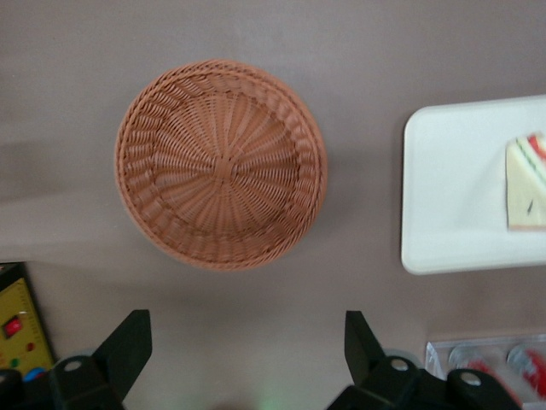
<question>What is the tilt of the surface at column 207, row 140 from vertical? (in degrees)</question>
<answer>88 deg</answer>
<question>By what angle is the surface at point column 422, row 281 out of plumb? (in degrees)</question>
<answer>90 deg</answer>
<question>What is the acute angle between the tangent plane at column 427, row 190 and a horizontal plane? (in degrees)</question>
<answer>0 deg</answer>
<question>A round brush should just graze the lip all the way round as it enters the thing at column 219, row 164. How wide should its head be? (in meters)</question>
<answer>0.27 m</answer>
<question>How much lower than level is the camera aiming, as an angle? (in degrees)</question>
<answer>72 deg</answer>
